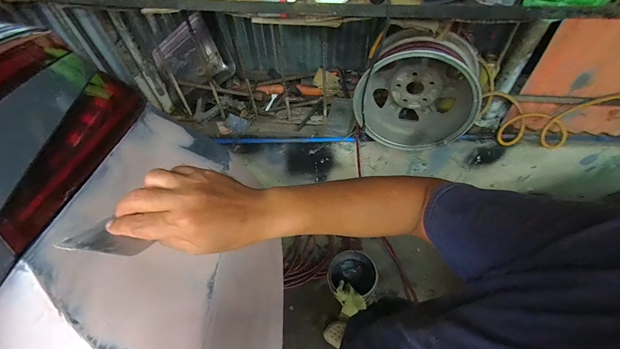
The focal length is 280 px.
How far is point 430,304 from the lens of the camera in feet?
1.570

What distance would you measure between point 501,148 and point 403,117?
1.489 feet

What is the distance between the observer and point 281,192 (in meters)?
0.321

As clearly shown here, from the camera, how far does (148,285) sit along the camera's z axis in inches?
13.54

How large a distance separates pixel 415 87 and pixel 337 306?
1.180 m

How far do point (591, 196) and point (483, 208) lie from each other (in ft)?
4.738

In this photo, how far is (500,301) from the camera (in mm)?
252

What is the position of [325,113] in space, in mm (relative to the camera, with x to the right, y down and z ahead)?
(68, -268, 1203)

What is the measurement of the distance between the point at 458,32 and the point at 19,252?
3.712 feet

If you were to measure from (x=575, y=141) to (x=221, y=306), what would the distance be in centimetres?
144.8

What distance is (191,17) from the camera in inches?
41.16

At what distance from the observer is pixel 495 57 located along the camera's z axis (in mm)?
1115

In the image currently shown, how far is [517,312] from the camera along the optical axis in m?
0.231

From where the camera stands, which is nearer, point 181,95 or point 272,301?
point 272,301

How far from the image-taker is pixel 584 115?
1.083 meters

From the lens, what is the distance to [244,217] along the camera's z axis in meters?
0.294

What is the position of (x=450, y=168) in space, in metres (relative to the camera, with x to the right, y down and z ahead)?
(0.665, -0.028, 1.307)

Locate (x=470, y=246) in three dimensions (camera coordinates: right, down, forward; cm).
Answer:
(18.6, 8.3, 31.9)

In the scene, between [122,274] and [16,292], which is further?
[122,274]

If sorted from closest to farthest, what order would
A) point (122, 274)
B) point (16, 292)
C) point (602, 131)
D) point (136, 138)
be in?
point (16, 292)
point (122, 274)
point (136, 138)
point (602, 131)

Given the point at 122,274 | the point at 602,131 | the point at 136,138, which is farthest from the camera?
the point at 602,131

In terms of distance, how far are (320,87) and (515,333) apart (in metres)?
1.158

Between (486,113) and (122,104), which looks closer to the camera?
(122,104)
